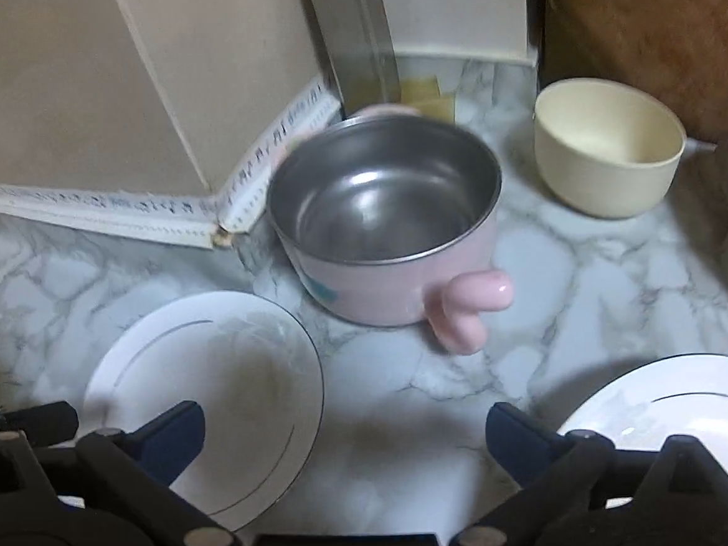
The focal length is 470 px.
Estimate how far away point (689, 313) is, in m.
0.228
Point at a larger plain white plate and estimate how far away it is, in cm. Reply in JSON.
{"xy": [631, 406], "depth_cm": 18.2}
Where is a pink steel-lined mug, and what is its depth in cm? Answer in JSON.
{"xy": [379, 206], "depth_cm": 28.7}
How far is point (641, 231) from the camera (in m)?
0.272
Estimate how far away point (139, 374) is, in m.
0.270
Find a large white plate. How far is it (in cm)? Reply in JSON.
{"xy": [230, 353], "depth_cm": 27.4}
